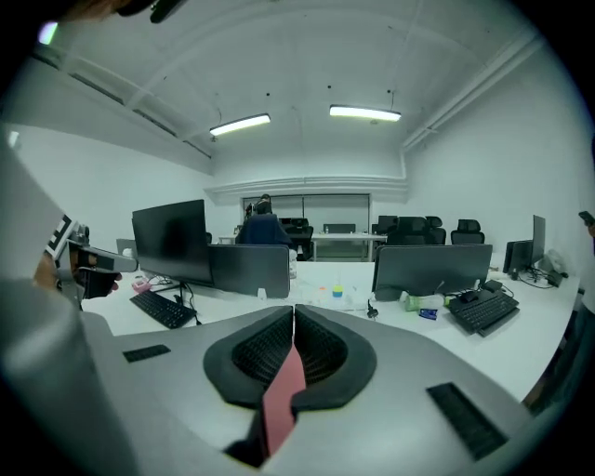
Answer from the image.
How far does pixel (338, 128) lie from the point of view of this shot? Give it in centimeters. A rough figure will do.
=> Its depth is about 283cm.
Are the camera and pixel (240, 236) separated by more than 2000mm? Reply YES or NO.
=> NO.
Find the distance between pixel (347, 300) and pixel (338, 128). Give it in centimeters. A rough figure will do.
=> It comes to 375cm.
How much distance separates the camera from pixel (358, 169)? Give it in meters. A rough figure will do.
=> Somewhere near 3.04m.
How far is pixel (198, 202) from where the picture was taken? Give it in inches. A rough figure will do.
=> Estimated at 18in.
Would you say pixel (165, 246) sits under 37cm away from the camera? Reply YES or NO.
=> NO.
